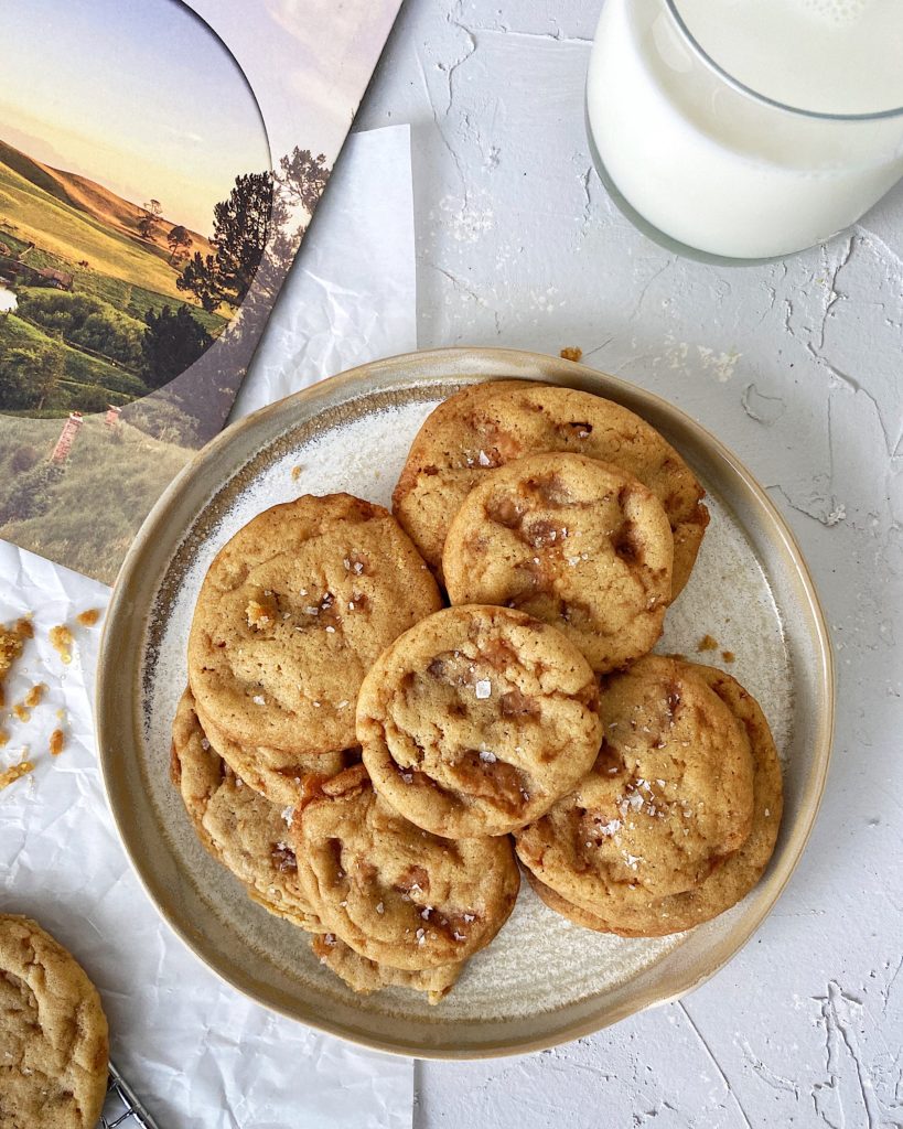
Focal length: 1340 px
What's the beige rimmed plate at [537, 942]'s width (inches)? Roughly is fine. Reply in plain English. Just about 9 inches.
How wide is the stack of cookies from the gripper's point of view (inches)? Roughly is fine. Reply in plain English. I'd say 7 inches.
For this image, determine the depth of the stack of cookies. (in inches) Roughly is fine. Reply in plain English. 14 inches, roughly.
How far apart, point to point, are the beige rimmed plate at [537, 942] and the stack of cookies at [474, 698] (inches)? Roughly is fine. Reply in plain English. Roughly 4 inches.
